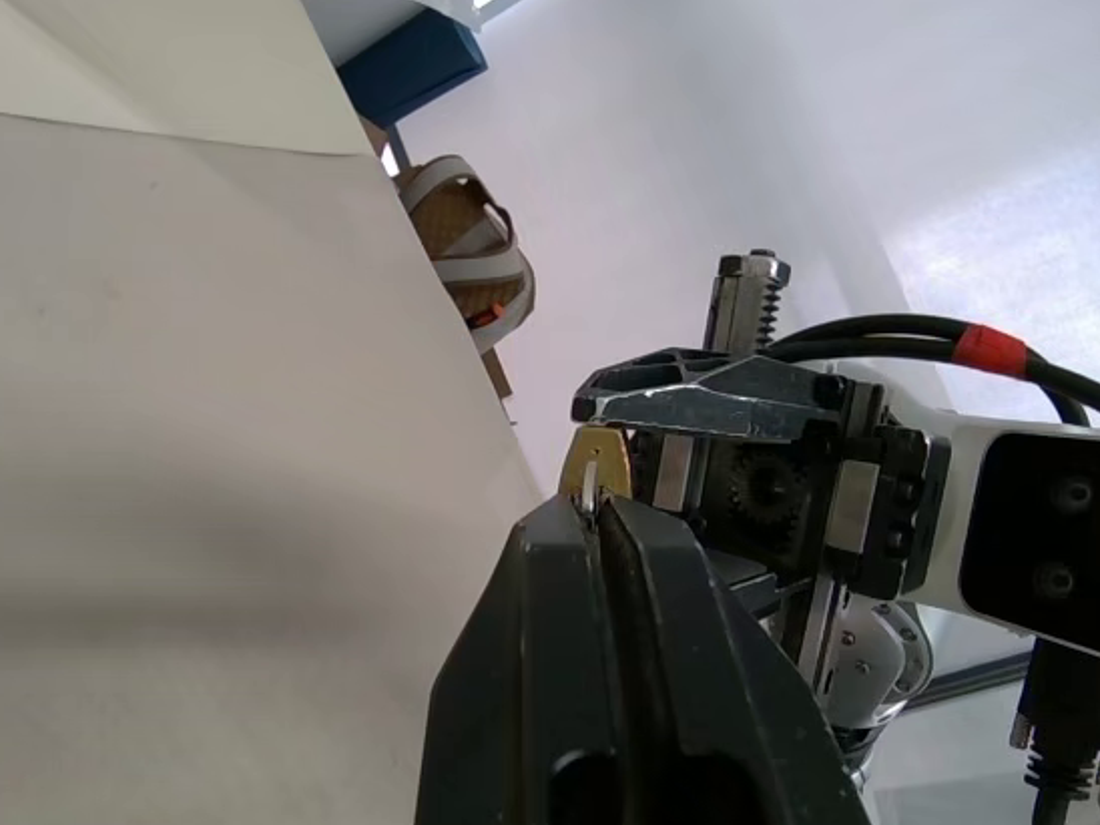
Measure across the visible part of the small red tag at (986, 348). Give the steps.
True size ≈ 1.5 cm
Edge pixels: (958, 341), (1026, 358)
Size in pixels = sqrt((1026 - 958)^2 + (358 - 341)^2) = 70 px
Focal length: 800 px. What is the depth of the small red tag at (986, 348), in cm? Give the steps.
Distance from the camera = focal length * true size / size in pixels = 800 * 1.5 / 70 = 17.1 cm
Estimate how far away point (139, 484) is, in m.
0.288
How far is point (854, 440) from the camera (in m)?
0.146
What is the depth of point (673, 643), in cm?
6.6
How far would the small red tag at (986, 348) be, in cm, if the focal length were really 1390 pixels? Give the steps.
Distance from the camera = focal length * true size / size in pixels = 1390 * 1.5 / 70 = 29.8 cm
